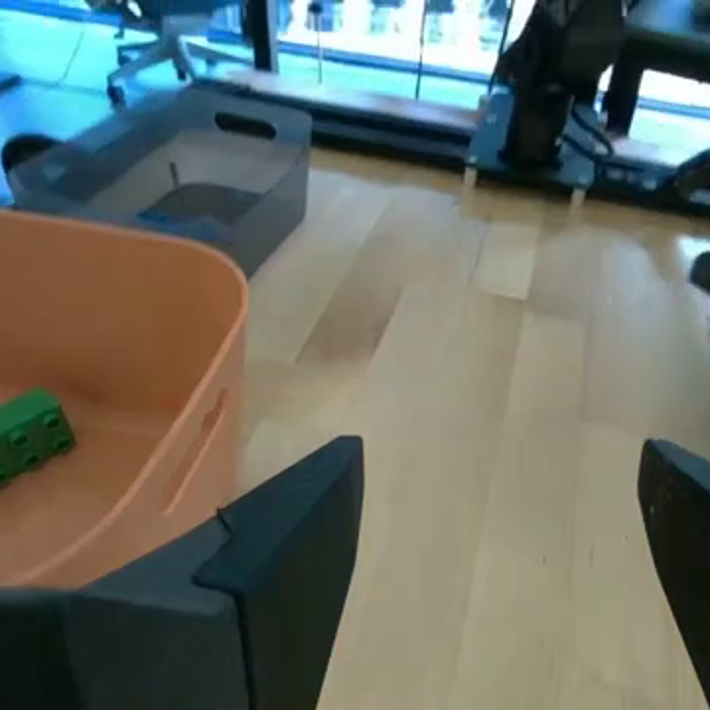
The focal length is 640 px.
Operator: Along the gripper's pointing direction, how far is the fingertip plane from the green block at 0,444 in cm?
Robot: 18.6
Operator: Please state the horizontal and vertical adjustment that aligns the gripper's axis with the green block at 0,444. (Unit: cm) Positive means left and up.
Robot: (+23.3, -9.2)
